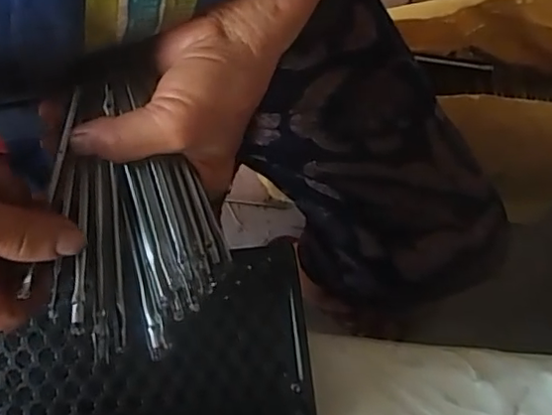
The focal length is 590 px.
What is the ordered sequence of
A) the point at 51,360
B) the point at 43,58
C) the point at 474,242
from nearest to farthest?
the point at 43,58 < the point at 51,360 < the point at 474,242

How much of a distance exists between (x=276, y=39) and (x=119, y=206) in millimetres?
114

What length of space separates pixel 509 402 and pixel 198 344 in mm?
220

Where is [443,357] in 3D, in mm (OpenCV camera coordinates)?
(108, 97, 404)

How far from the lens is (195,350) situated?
0.306m

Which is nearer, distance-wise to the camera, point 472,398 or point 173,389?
point 173,389

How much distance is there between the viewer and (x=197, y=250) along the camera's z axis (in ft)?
0.892

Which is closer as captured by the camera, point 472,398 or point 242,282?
point 242,282

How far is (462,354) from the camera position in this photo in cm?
41.2

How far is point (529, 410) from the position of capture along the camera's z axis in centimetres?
40.3

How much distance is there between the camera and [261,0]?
282mm

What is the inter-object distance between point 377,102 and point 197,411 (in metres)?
0.242

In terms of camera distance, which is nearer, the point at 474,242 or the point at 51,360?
the point at 51,360

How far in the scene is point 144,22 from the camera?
26.3cm

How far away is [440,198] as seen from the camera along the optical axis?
434 mm

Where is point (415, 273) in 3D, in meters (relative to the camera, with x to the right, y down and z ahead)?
(0.106, 0.050, 0.472)

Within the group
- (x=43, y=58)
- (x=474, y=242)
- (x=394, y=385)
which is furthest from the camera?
(x=474, y=242)

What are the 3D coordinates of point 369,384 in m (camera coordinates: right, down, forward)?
(0.058, 0.113, 0.391)

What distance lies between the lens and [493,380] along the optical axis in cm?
40.4

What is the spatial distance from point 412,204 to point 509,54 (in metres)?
0.496

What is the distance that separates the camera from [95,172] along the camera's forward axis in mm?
283

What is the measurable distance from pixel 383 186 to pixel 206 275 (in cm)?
20.6

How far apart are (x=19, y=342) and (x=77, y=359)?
0.103 feet
